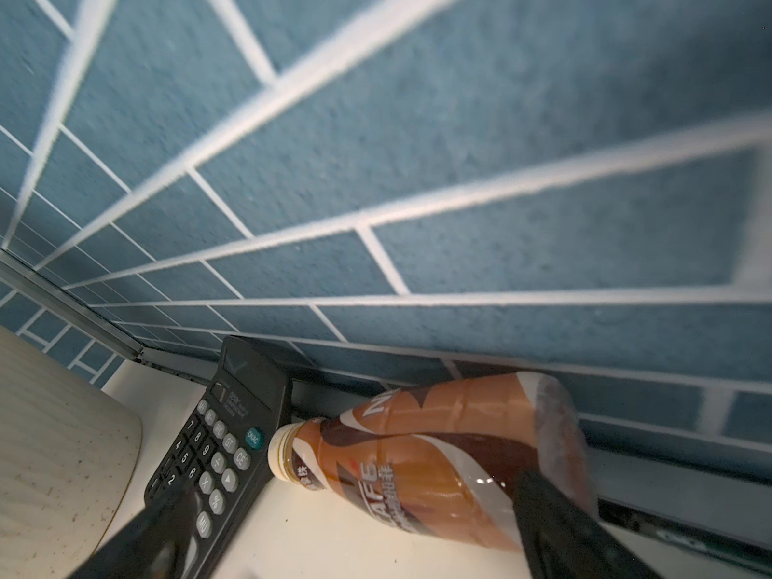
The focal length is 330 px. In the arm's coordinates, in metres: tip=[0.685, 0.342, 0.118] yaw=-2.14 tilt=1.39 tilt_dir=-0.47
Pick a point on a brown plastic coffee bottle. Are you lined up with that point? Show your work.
Brown plastic coffee bottle: at (431, 450)
Spot straight below the gripper: (454, 574)
Offset right in the image ~ 0.018 m (measured parallel to the ground, though from here the point appears left of the landing spot)
Offset up in the image ~ 0.019 m
Image right, in the arm's axes = (cos(yaw), sin(yaw)) = (cos(-2.14), sin(-2.14)) = (-0.539, -0.842)
Image up, in the arm's axes = (-sin(yaw), cos(yaw)) = (0.842, -0.539)
Move = offset right * image right + offset up * image up = 0.018 * (-0.539, -0.842) + 0.019 * (0.842, -0.539) = (0.006, -0.025) m
New position = tip + move = (0.685, 0.342) + (0.006, -0.025) = (0.691, 0.317) m
Distance to move = sqrt(0.006**2 + (-0.025)**2) = 0.026 m
Lined up (within 0.02 m)? 0.026 >= 0.02, so no
